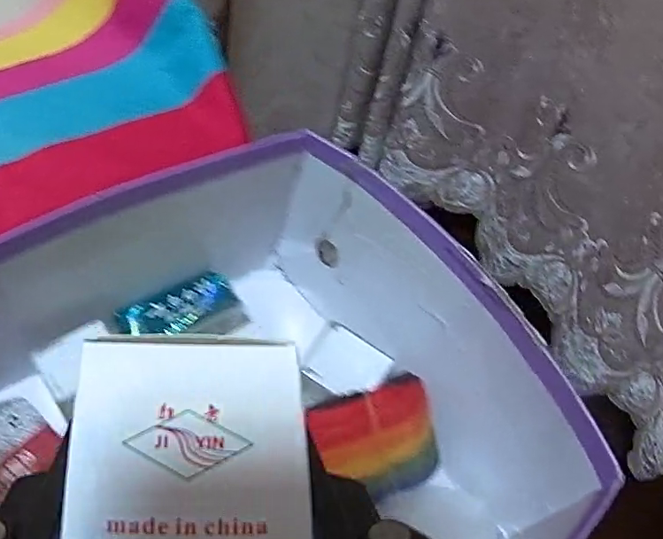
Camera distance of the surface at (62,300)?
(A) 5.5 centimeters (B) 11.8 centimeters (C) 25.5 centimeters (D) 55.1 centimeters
(C)
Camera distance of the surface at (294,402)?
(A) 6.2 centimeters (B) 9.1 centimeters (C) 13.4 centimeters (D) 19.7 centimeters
(B)
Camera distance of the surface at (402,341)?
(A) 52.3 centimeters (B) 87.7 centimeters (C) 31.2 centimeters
(C)
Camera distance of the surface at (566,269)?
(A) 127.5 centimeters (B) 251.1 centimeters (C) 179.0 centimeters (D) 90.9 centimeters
(D)
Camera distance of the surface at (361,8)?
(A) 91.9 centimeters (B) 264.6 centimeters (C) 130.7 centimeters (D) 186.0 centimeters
(A)
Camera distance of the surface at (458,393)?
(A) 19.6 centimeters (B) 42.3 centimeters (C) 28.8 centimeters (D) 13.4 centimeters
(C)
